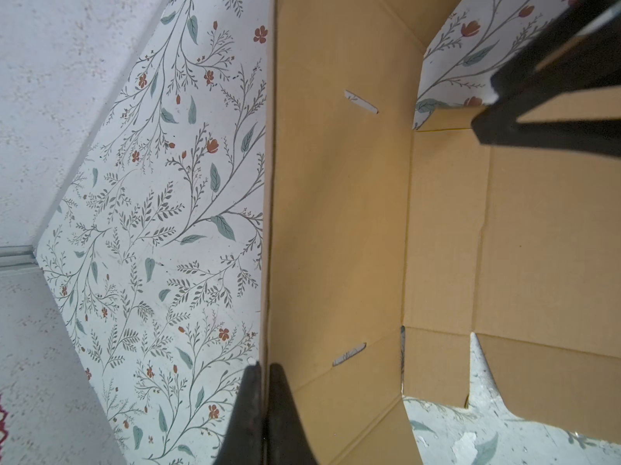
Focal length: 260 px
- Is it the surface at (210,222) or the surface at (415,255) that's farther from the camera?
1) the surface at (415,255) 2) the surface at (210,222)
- 2) the surface at (210,222)
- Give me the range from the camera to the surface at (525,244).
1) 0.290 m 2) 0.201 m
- 2) 0.201 m
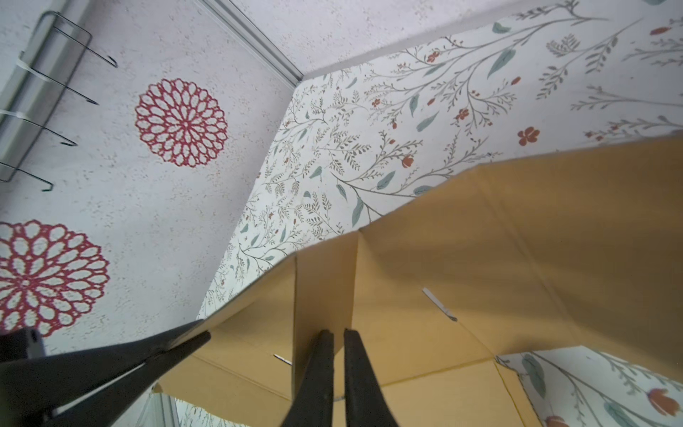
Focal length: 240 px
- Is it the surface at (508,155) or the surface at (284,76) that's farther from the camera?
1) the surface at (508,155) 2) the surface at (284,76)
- 2) the surface at (284,76)
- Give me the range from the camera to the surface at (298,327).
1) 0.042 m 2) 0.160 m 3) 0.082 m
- 3) 0.082 m
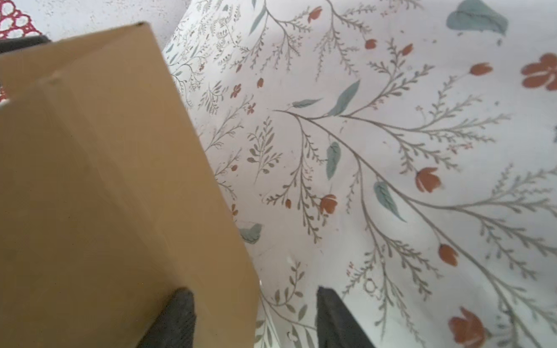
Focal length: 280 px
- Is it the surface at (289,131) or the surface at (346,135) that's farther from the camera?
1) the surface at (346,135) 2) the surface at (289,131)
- 2) the surface at (289,131)
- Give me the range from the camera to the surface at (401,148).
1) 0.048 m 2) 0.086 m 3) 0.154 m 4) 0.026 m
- 3) 0.154 m
